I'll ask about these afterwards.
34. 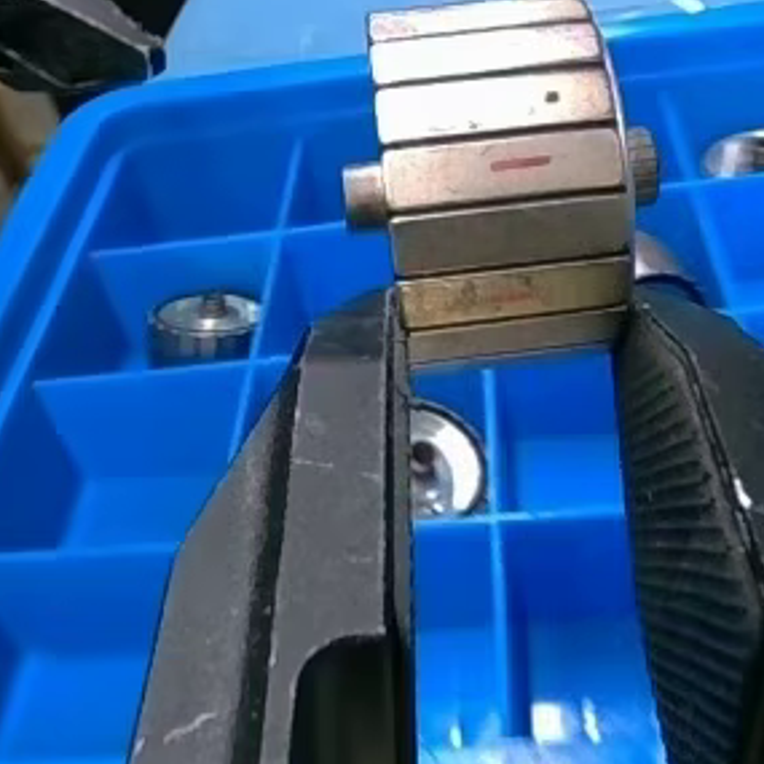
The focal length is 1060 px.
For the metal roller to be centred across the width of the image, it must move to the left.
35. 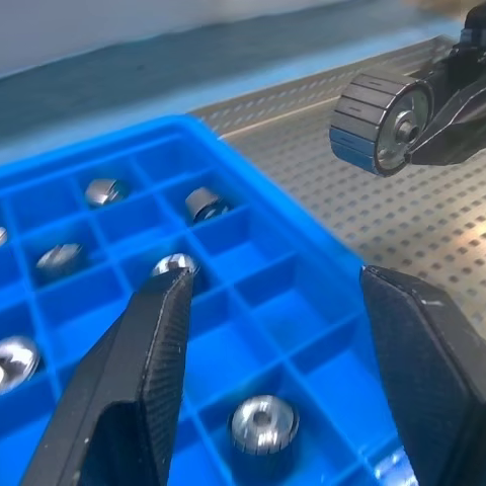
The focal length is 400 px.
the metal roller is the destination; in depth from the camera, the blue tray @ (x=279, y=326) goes closer
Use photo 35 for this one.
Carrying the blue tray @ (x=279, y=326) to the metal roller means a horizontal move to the right in the frame.
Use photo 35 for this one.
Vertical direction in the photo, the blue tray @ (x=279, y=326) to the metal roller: up.
